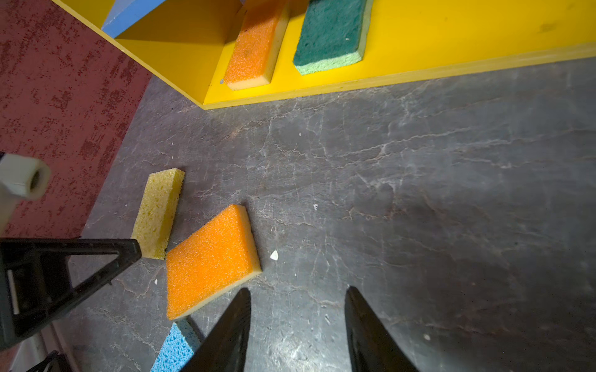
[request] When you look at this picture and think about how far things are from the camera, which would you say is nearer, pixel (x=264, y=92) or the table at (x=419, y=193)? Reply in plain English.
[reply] The closer one is the table at (x=419, y=193).
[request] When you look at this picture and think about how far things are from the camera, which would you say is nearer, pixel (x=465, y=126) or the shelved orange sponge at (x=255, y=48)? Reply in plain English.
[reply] The closer one is pixel (x=465, y=126).
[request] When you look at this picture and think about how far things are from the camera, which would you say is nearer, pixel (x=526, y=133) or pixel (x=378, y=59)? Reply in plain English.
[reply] The closer one is pixel (x=526, y=133).
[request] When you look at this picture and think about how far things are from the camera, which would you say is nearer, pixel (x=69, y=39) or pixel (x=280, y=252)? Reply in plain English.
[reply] The closer one is pixel (x=280, y=252).
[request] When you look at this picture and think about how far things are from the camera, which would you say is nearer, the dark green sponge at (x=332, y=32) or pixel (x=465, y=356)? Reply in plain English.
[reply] The closer one is pixel (x=465, y=356).
